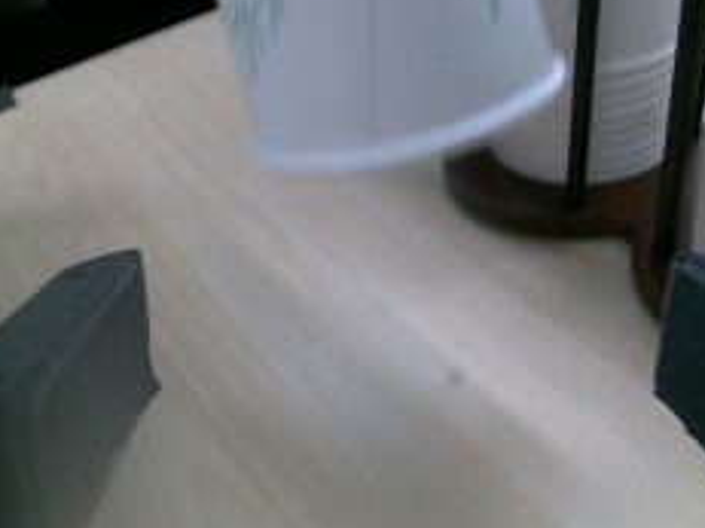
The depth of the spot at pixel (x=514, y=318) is 220 mm.
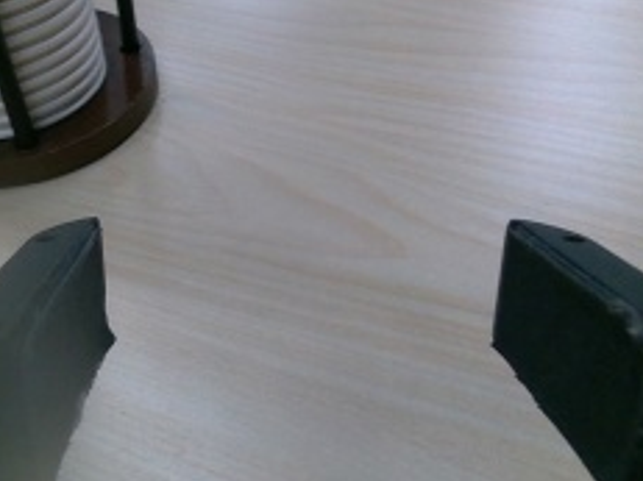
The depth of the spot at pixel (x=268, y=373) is 156 mm.
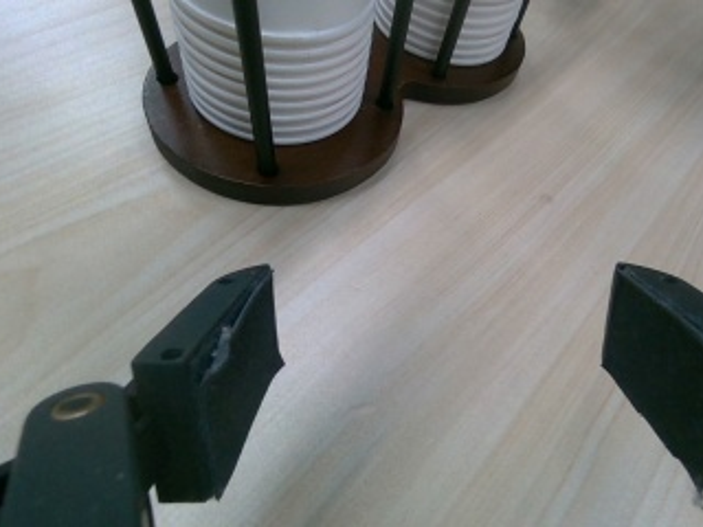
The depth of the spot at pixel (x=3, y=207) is 175 mm.
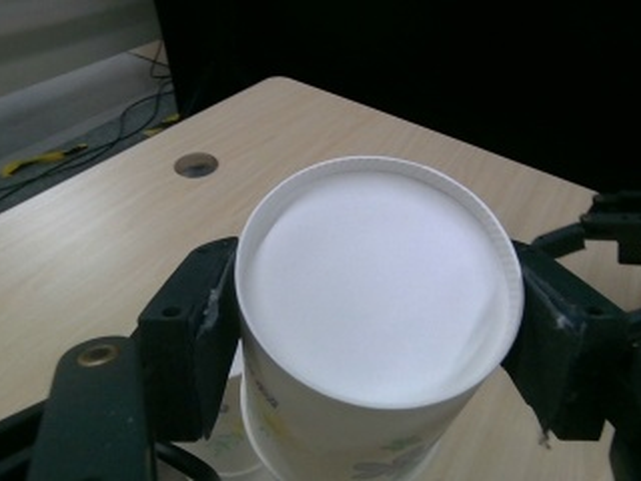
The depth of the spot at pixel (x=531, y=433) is 295 mm.
